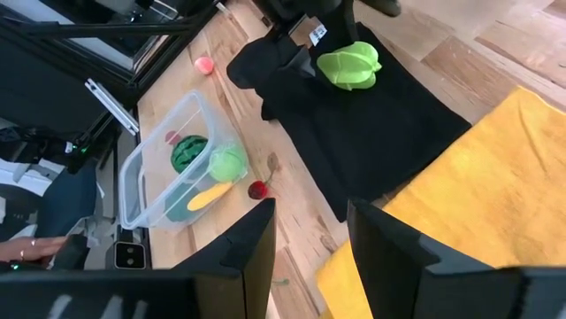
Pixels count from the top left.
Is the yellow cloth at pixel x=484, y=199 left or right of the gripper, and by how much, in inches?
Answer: Right: 5.3 inches.
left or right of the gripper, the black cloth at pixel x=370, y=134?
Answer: Right.
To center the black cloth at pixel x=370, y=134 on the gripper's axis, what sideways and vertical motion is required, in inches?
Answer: Right: 2.8 inches; down: 0.8 inches.
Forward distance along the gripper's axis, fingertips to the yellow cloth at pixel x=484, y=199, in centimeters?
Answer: ~9.3 centimeters.
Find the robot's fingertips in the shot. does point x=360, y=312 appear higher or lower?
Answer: Lower.
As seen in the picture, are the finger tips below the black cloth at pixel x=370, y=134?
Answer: Yes.
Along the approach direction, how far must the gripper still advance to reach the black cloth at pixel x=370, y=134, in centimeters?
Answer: ~18.0 centimeters.
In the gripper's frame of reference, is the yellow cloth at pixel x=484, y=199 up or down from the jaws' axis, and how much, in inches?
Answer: Down: 1.8 inches.
